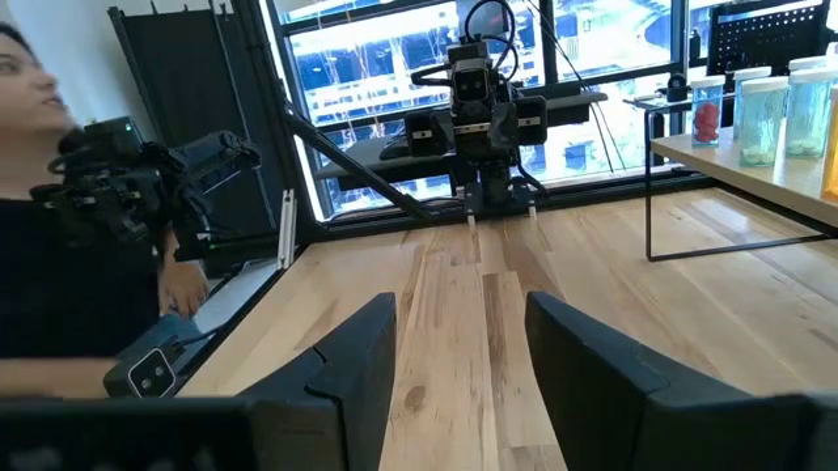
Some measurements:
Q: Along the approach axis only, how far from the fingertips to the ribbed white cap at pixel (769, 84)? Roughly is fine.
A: 9 inches along the approach axis.
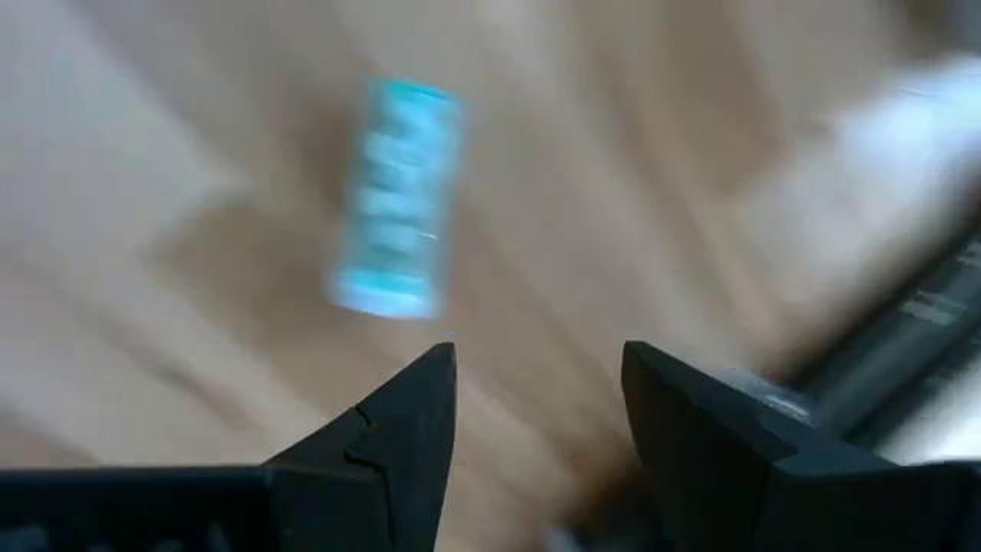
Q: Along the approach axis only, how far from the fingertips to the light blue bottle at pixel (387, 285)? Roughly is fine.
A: 2 inches along the approach axis.
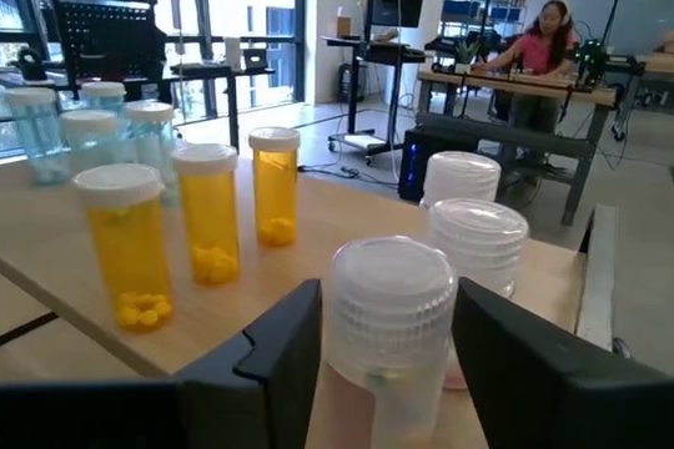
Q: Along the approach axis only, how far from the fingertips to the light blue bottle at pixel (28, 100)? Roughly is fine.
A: 7 inches along the approach axis.
